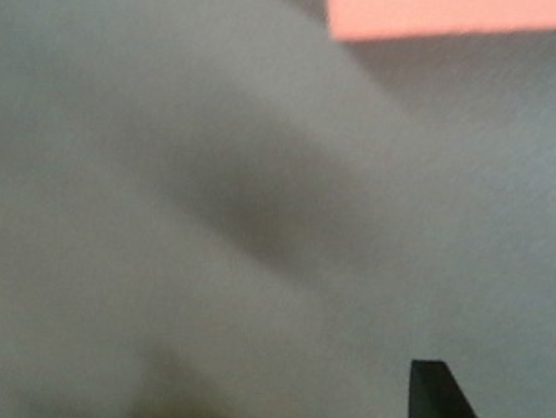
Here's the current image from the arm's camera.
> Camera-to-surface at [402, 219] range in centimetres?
19.9 centimeters
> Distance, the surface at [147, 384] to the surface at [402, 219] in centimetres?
9.3 centimeters
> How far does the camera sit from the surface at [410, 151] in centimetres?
19.3 centimeters
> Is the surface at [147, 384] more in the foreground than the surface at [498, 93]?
no
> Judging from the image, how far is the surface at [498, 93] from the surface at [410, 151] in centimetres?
2.8 centimeters
